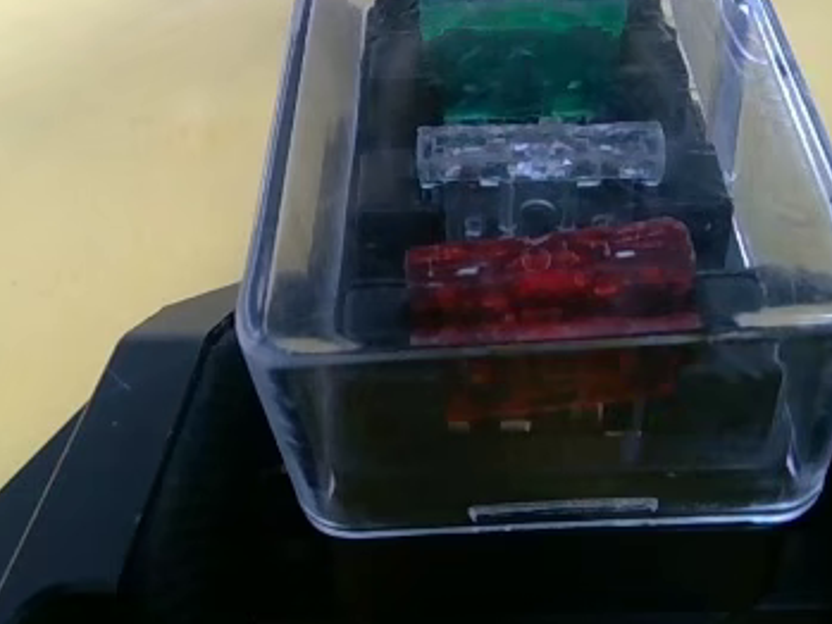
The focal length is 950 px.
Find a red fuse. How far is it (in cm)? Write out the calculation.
Position in the image: (597, 279)
Edge pixels: (410, 295), (695, 273)
Size in pixels = sqrt((695 - 410)**2 + (295 - 273)**2) = 286 px
Real size ~ 2.0 cm
Depth = focal length * real size / size in pixels = 950 * 2.0 / 286 = 6.6 cm
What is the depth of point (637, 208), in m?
0.077
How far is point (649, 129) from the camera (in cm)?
8.6
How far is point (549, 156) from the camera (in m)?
0.083
